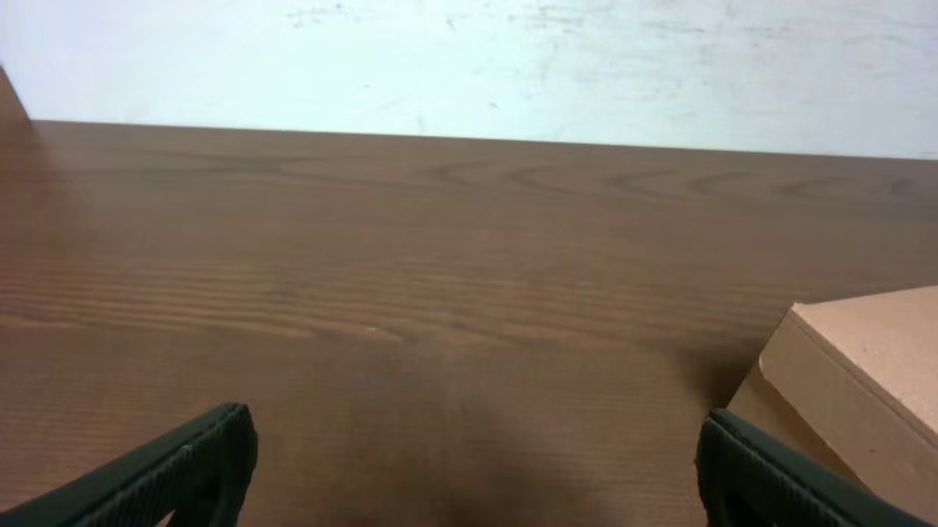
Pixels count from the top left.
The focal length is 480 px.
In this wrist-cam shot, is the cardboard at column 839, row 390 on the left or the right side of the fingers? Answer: Right for the cardboard at column 839, row 390.
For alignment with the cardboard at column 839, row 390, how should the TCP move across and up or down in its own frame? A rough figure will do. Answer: Go 0.15 m to the right and 0.06 m down.
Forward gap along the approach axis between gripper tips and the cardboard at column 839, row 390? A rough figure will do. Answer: Something like 0.08 m.
